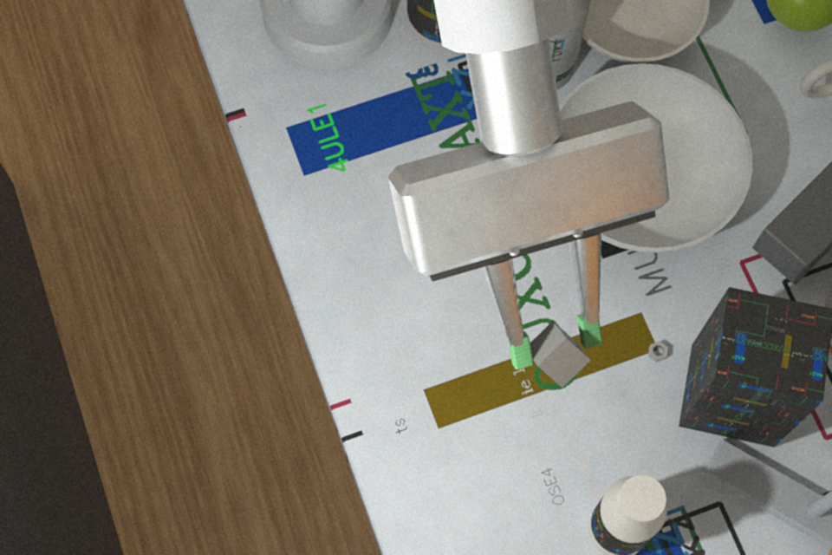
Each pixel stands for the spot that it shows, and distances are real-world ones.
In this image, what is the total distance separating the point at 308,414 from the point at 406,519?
69.4 centimetres

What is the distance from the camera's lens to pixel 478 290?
1.062 metres

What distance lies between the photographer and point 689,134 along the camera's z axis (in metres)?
1.101

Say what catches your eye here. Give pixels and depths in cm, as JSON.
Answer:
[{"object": "bottle", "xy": [627, 515], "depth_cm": 89.7}, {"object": "box", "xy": [757, 368], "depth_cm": 91.0}]

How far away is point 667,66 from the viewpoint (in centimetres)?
113.1

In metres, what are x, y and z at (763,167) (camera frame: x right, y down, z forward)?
(0.273, -0.086, 1.101)

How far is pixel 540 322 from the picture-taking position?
3.458 ft

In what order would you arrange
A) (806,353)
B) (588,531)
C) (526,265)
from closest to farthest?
(806,353), (588,531), (526,265)

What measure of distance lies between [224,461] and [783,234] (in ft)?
2.747

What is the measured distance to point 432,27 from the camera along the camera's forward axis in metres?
1.112

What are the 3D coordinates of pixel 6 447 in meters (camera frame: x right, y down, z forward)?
(-0.335, 0.139, 1.144)

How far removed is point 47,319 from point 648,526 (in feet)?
3.141

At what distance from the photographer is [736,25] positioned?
114.5 centimetres

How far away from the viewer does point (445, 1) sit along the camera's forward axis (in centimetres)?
63.9

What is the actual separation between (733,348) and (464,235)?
0.301 metres

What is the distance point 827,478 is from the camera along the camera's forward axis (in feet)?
3.329

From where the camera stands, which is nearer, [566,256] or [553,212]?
[553,212]

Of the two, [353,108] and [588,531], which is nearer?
[588,531]
